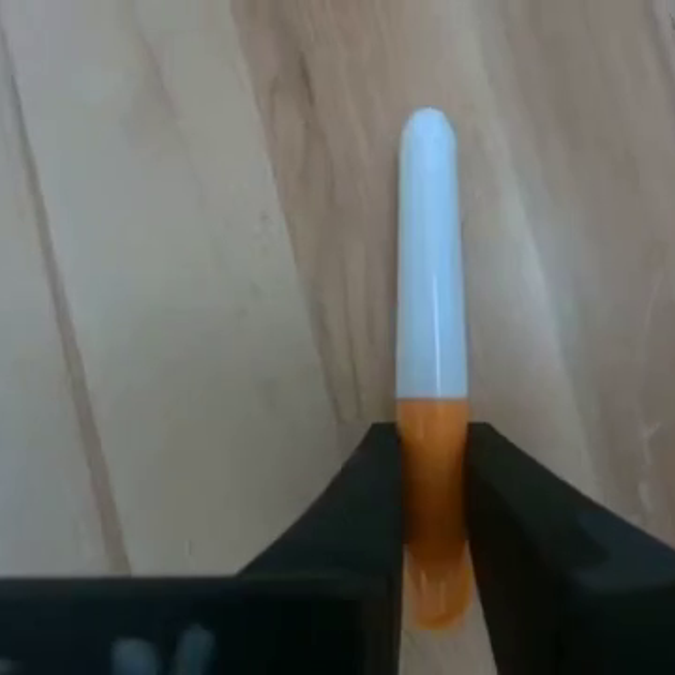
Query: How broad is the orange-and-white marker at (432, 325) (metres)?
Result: 0.011 m
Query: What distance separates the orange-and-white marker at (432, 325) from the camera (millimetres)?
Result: 99 mm
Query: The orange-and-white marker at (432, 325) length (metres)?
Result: 0.086 m
